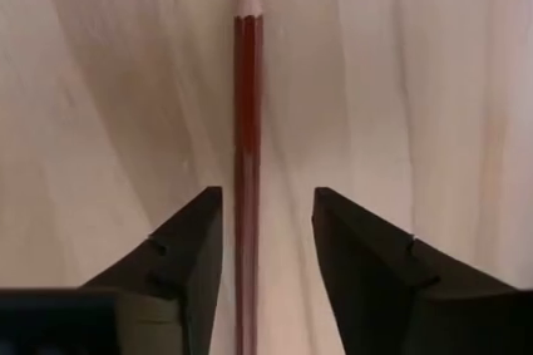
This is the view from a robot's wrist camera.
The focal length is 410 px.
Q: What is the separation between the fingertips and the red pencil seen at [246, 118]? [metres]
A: Estimated at 0.025 m.
